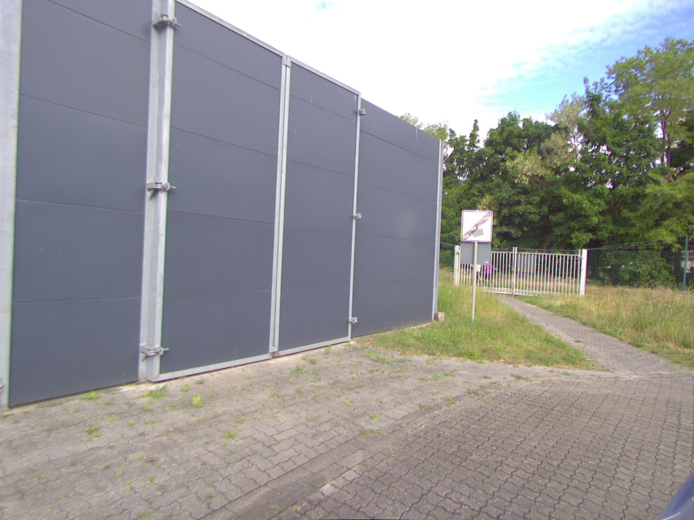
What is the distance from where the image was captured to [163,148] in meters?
4.28

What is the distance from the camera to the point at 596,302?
39.8ft

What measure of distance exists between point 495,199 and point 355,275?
80.6 feet

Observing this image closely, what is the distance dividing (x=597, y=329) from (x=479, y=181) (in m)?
31.6

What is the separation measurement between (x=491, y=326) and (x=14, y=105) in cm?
735

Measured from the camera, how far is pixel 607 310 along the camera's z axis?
35.9ft

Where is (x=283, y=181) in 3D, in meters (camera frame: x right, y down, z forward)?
(-0.79, -0.95, 5.43)

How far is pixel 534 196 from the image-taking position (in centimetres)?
2672

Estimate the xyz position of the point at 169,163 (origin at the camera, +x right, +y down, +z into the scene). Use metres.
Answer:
(-1.74, -0.92, 4.32)

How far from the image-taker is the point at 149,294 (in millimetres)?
4363

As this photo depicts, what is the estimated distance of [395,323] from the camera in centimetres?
776

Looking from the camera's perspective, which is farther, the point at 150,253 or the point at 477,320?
the point at 477,320

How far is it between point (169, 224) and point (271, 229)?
1.31 metres

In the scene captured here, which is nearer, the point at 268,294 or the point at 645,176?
the point at 268,294

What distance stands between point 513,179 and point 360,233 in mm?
23769

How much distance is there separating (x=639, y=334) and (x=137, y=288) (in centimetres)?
869

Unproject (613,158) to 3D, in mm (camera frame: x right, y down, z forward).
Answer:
(15349, -5609, 24061)

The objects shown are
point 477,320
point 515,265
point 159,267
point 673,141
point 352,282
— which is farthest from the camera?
point 673,141

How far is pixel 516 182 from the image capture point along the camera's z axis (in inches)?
1096

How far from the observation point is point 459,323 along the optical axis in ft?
24.5

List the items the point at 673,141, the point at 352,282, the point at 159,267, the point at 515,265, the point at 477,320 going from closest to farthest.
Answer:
1. the point at 159,267
2. the point at 352,282
3. the point at 477,320
4. the point at 515,265
5. the point at 673,141

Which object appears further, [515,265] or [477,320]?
[515,265]

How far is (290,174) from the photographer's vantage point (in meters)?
5.54
